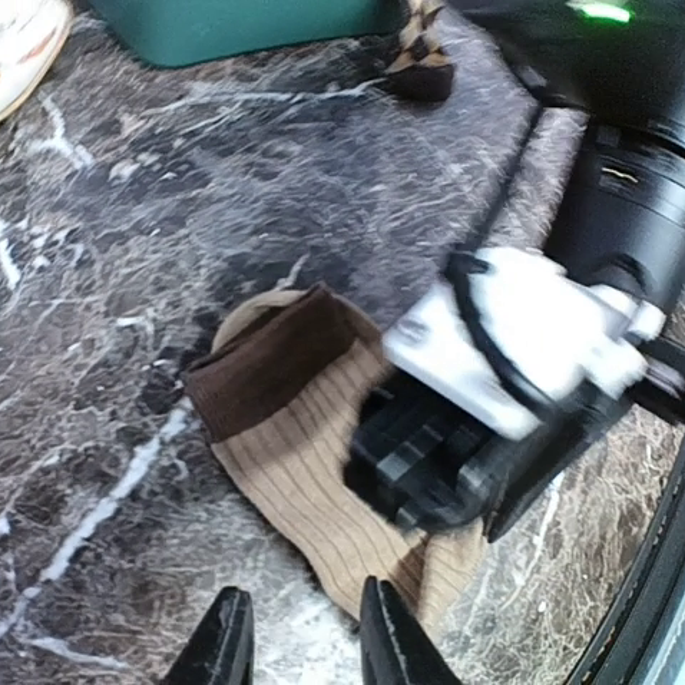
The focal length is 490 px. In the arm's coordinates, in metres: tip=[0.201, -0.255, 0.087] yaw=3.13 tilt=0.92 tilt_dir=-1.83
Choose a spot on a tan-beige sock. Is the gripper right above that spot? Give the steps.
Tan-beige sock: pixel (287, 376)
Spot straight below the gripper: (239, 590)
Gap right in the image ≈ 0.014 m
Gap up in the image ≈ 0.080 m
Image right, in the arm's axes = (cos(yaw), sin(yaw)) = (cos(3.13), sin(3.13)) = (-1.000, 0.012)
Image up, in the arm's axes = (-sin(yaw), cos(yaw)) = (-0.012, -1.000)
Move = gap right × image right + gap up × image up = 0.014 × (-1.000, 0.012) + 0.080 × (-0.012, -1.000) = (-0.015, -0.080) m
New position = tip + move = (0.201, -0.255) + (-0.015, -0.080) = (0.186, -0.335) m
Length of the move = √((-0.015)² + (-0.080)²) = 0.081 m
Lined up (within 0.02 m)? 0.081 ≥ 0.02, so no
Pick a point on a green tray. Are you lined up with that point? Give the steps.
Green tray: pixel (172, 32)
Spot straight below the gripper: (239, 590)
Gap right in the image ≈ -0.060 m
Gap up in the image ≈ 0.267 m
Image right, in the arm's axes = (cos(yaw), sin(yaw)) = (cos(3.13), sin(3.13)) = (-1.000, 0.012)
Image up, in the arm's axes = (-sin(yaw), cos(yaw)) = (-0.012, -1.000)
Move = gap right × image right + gap up × image up = -0.060 × (-1.000, 0.012) + 0.267 × (-0.012, -1.000) = (0.057, -0.268) m
New position = tip + move = (0.201, -0.255) + (0.057, -0.268) = (0.258, -0.523) m
Length of the move = √(0.057² + (-0.268)²) = 0.274 m
Lined up (within 0.02 m)? 0.274 ≥ 0.02, so no
